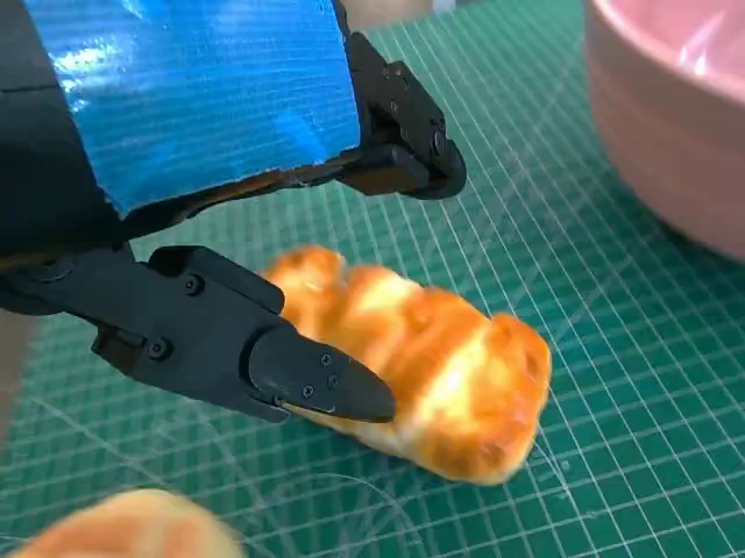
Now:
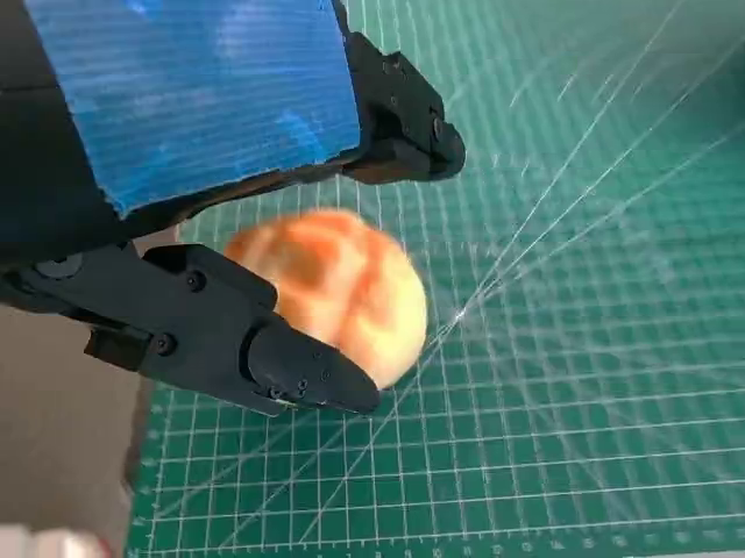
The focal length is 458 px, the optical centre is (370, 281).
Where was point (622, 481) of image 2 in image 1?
out of view
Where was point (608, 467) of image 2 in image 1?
out of view
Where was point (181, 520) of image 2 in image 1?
out of view
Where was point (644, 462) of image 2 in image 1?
out of view
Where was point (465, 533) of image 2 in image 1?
out of view
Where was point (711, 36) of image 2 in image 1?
[583, 154]
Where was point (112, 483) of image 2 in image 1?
out of view
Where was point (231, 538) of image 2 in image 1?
out of view
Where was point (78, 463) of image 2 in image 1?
out of view
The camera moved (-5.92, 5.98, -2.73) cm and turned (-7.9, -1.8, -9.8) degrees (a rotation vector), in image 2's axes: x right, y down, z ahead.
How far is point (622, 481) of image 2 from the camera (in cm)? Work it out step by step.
In image 1: out of view, so can't triangulate
Depth ≈ 15.1 cm
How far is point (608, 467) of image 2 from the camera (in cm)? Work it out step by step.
In image 1: out of view, so can't triangulate
Depth ≈ 15.4 cm
